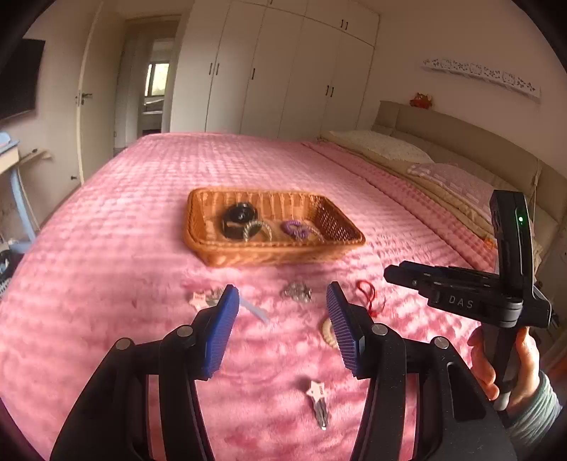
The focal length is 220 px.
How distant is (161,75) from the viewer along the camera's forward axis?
2957mm

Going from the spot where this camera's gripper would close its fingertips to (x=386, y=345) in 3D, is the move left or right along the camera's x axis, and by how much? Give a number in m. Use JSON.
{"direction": "right", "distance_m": 0.040}

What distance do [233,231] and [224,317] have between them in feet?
0.859

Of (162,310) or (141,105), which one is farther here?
(141,105)

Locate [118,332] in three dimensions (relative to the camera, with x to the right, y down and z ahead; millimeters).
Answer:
(-191, 113, 179)

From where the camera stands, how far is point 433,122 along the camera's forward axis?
123.4 centimetres

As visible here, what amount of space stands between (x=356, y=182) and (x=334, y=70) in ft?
6.149

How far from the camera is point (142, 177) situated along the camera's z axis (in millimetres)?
527

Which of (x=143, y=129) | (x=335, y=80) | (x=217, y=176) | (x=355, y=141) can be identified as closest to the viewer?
(x=217, y=176)

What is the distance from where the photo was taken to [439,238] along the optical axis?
23.91 inches

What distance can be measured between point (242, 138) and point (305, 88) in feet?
4.076

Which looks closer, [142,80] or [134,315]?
[134,315]

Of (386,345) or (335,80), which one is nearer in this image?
(386,345)

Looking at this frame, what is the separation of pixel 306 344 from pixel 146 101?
5.044 meters

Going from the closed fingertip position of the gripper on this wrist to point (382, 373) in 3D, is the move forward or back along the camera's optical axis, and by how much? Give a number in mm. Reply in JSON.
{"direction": "back", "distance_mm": 74}

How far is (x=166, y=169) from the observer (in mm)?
606

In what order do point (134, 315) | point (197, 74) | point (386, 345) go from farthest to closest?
point (197, 74) → point (134, 315) → point (386, 345)

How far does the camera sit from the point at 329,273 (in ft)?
1.168

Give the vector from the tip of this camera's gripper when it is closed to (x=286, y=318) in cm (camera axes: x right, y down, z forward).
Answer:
(0.4, 7.2, 13.4)

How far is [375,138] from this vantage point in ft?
4.270

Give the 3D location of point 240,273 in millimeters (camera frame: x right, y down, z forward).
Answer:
(-64, 58, 315)

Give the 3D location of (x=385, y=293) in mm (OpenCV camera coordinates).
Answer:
(176, 101, 337)

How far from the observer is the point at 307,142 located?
151.2cm

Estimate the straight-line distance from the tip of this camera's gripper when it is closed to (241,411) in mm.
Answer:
140

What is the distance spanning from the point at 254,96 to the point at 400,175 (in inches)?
63.83

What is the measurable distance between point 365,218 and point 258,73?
194.0 centimetres

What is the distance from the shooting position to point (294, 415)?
0.157 m
